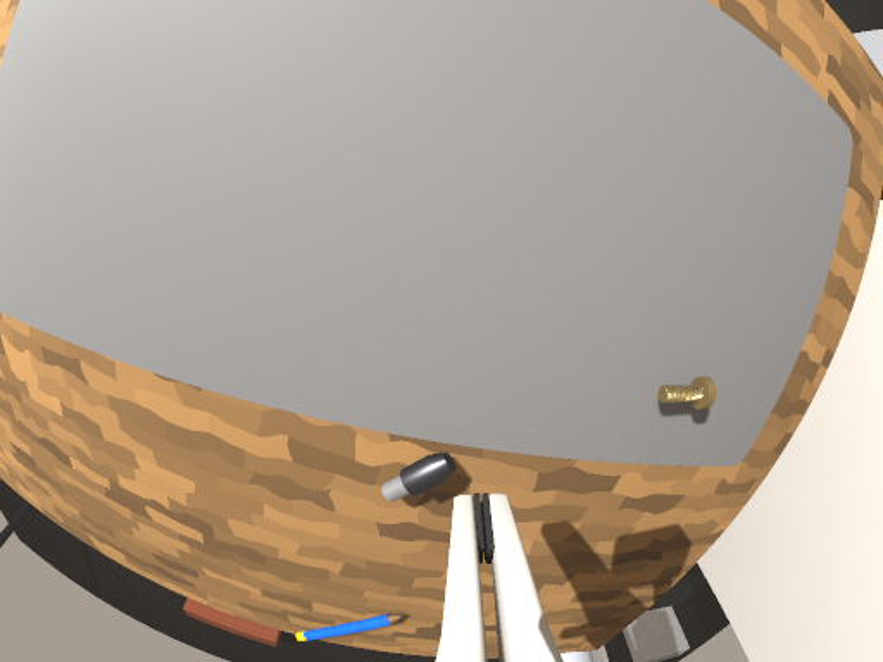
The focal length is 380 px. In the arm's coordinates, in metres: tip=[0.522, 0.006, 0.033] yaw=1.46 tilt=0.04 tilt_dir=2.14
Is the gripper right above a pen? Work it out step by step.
Pen: pixel (349, 628)
Spot straight below the gripper: (465, 403)
Gap right in the image ≈ -0.083 m
Gap up in the image ≈ -0.210 m
Image right, in the arm's axes = (cos(yaw), sin(yaw)) = (cos(1.46), sin(1.46)) = (0.111, 0.994)
Image up, in the arm's axes = (-sin(yaw), cos(yaw)) = (-0.994, 0.111)
Move = gap right · image right + gap up · image up = -0.083 · (0.111, 0.994) + (-0.210) · (-0.994, 0.111) = (0.200, -0.106) m
New position = tip + move = (0.522, 0.006) + (0.200, -0.106) = (0.722, -0.100) m
Length of the move = √(0.200² + (-0.106)²) = 0.226 m
Lined up (within 0.02 m)? 0.226 ≥ 0.02, so no
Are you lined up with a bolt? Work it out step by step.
Bolt: pixel (694, 393)
Spot straight below the gripper: (465, 403)
Gap right in the image ≈ 0.104 m
Gap up in the image ≈ 0.004 m
Image right, in the arm's axes = (cos(yaw), sin(yaw)) = (cos(1.46), sin(1.46)) = (0.111, 0.994)
Image up, in the arm's axes = (-sin(yaw), cos(yaw)) = (-0.994, 0.111)
Move = gap right · image right + gap up · image up = 0.104 · (0.111, 0.994) + 0.004 · (-0.994, 0.111) = (0.008, 0.104) m
New position = tip + move = (0.522, 0.006) + (0.008, 0.104) = (0.530, 0.110) m
Length of the move = √(0.008² + 0.104²) = 0.104 m
Lined up (within 0.02 m)? 0.104 ≥ 0.02, so no
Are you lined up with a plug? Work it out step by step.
Plug: pixel (419, 476)
Spot straight below the gripper: (465, 403)
Gap right in the image ≈ -0.020 m
Gap up in the image ≈ -0.029 m
Image right, in the arm's axes = (cos(yaw), sin(yaw)) = (cos(1.46), sin(1.46)) = (0.111, 0.994)
Image up, in the arm's axes = (-sin(yaw), cos(yaw)) = (-0.994, 0.111)
Move = gap right · image right + gap up · image up = -0.020 · (0.111, 0.994) + (-0.029) · (-0.994, 0.111) = (0.027, -0.023) m
New position = tip + move = (0.522, 0.006) + (0.027, -0.023) = (0.549, -0.017) m
Length of the move = √(0.027² + (-0.023)²) = 0.035 m
Lined up (within 0.02 m)? 0.035 ≥ 0.02, so no
